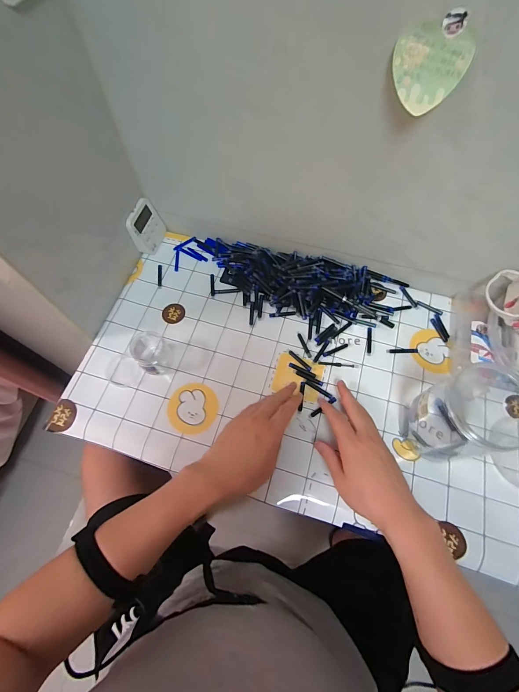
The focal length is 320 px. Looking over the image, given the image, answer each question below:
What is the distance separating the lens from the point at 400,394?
20.13 inches

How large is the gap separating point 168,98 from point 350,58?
0.26 m

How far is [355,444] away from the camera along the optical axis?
0.41 m

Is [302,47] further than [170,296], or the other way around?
[170,296]

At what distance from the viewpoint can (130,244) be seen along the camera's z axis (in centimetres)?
61.0

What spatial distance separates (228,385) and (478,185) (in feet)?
1.45

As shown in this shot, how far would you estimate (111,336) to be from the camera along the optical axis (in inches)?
21.56

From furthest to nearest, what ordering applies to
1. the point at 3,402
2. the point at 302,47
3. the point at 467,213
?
the point at 3,402 > the point at 467,213 > the point at 302,47

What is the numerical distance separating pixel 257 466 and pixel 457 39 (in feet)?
1.55

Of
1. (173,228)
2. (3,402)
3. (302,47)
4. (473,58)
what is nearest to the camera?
(473,58)

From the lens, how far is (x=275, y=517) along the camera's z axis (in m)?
1.03

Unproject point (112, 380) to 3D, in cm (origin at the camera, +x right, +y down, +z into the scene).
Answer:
(-23.3, 5.4, 51.1)

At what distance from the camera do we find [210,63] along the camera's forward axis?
1.338 ft

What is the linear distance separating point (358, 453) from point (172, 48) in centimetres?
55.0

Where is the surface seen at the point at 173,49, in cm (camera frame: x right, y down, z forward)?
(-10.6, -36.7, 39.9)

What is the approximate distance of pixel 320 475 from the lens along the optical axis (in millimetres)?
461

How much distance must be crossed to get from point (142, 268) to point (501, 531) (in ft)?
2.29

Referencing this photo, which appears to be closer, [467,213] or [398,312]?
[467,213]

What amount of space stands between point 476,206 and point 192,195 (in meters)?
0.45

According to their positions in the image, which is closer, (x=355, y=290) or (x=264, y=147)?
(x=264, y=147)

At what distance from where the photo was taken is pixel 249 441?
1.292 feet

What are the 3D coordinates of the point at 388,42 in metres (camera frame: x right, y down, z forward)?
(0.126, -0.298, 0.317)

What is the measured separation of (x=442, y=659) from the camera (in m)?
0.31
